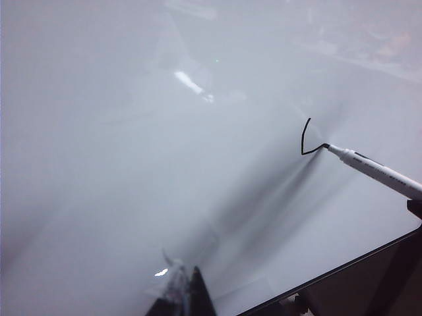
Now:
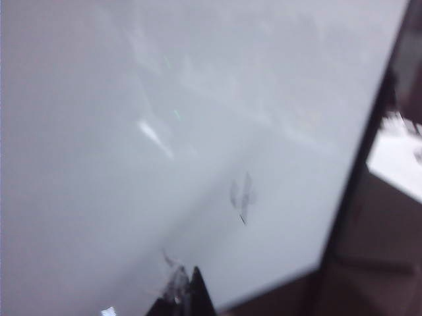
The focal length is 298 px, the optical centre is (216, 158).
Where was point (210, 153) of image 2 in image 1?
[260, 53]
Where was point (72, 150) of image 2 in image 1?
out of view
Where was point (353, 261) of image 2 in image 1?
out of view
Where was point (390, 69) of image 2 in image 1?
out of view
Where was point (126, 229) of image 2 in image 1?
[123, 202]
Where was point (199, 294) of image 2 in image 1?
on the gripper
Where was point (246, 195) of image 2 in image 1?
[327, 133]
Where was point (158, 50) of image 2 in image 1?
out of view
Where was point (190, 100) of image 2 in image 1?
out of view
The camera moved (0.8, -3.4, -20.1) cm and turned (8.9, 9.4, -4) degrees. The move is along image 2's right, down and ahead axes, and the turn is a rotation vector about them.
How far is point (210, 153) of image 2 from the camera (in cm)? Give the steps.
Match in image 1: (260, 53)
Lens distortion: small
Corrected for the turn = (260, 53) rotated by (-8.9, -9.4, 4) degrees = (215, 105)
Parallax in y = 105 - 153 = -48 px
Pixels from centre = 105 - 158 = -53 px
Depth = (focal length * move down - pixels from centre * move ahead) / parallax = (298 * (-3.4) - (-53) * (-20.1)) / (-48) = (-1013.2 - 1065.3) / (-48) = -2078.5 / (-48) = 43.3 cm
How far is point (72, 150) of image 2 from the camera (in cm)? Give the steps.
Match in image 1: out of view, so can't triangulate
Depth by eye ~ 34.1 cm
